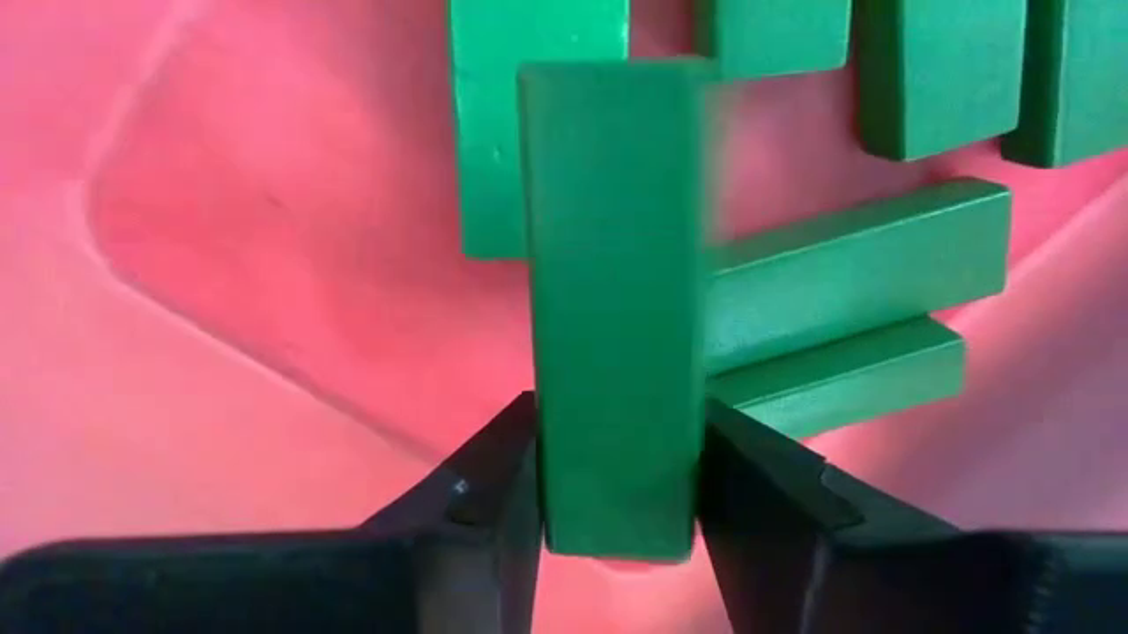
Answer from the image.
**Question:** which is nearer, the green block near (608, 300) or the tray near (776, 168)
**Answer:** green block

